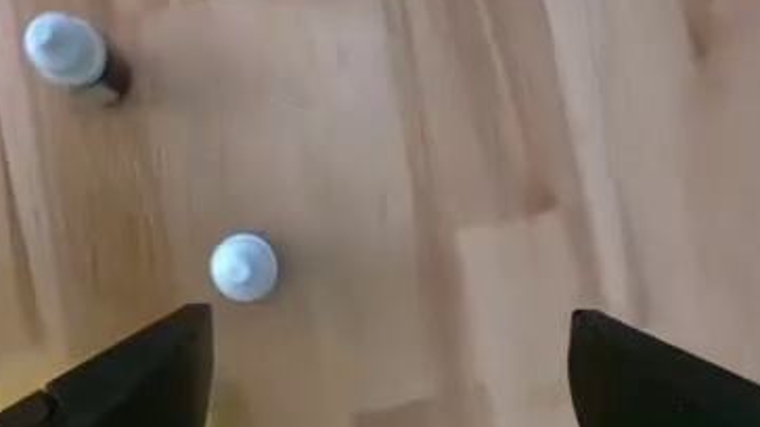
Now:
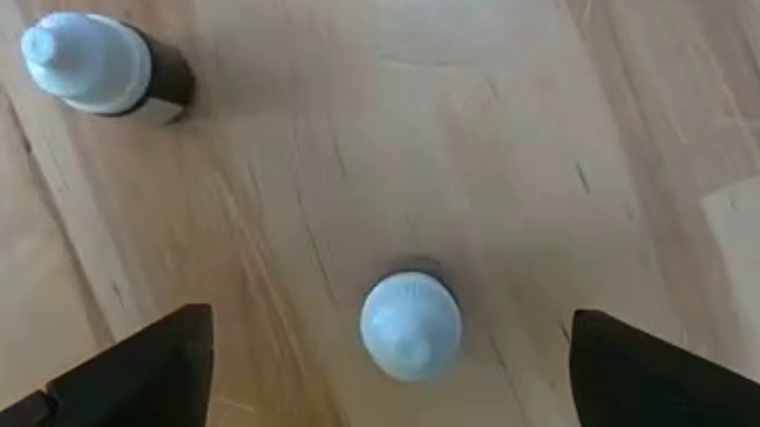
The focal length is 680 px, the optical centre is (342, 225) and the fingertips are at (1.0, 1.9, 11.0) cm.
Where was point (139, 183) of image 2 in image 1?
[73, 141]
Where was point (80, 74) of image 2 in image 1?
[61, 57]
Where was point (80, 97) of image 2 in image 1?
[55, 72]
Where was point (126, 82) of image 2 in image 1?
[89, 69]
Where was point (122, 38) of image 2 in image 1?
[92, 40]
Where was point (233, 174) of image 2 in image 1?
[145, 150]
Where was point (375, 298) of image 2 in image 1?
[225, 246]
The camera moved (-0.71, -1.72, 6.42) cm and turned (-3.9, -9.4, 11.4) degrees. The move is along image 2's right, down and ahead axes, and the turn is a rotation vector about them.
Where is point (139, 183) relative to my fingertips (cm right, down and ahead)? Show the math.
Match in image 1: (73, 141)
Lens distortion: small
Without the rotation = (73, 141) rotated by (3.9, 9.4, -11.4) degrees = (178, 141)
Shift in y = 141 - 183 = -42 px
Pixels from centre = 141 - 225 = -84 px
Depth = (focal length × move down - pixels from centre × move ahead) / shift = (680 × (-1.72) - (-84) × 6.42) / (-42) = (-1169.6 - (-539.28)) / (-42) = -630.32 / (-42) = 15.0 cm
Right of the camera = (x - centre x) × depth / focal length = (139 - 342) × 15.0 / 680 = -4.5 cm
Down from the camera = (y - centre y) × depth / focal length = (183 - 225) × 15.0 / 680 = -0.9 cm
From the fingertips = (right, down, depth) - fingertips = (-4.5, -0.9, 15.0) - (1.0, 1.9, 11.0) = (-5.5, -2.8, 4.0) cm
If I closed now, would that point be between the fingertips? no
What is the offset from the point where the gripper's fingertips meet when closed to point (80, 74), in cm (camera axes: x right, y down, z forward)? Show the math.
Match in image 1: (61, 57)
Lens distortion: small
Without the rotation = (61, 57) rotated by (3.9, 9.4, -11.4) degrees = (150, 64)
Shift in x = 150 - 80 = 70 px
Pixels from centre = 150 - 342 = -192 px
Depth = (focal length × move right - pixels from centre × move ahead) / shift = (680 × (-0.71) - (-192) × 6.42) / 70 = (-482.8 - (-1232.64)) / 70 = 749.84 / 70 = 10.7 cm
Right of the camera = (x - centre x) × depth / focal length = (80 - 342) × 10.7 / 680 = -4.1 cm
Down from the camera = (y - centre y) × depth / focal length = (74 - 225) × 10.7 / 680 = -2.4 cm
From the fingertips = (right, down, depth) - fingertips = (-4.1, -2.4, 10.7) - (1.0, 1.9, 11.0) = (-5.1, -4.3, -0.3) cm
If I closed now, would that point be between the fingertips? no
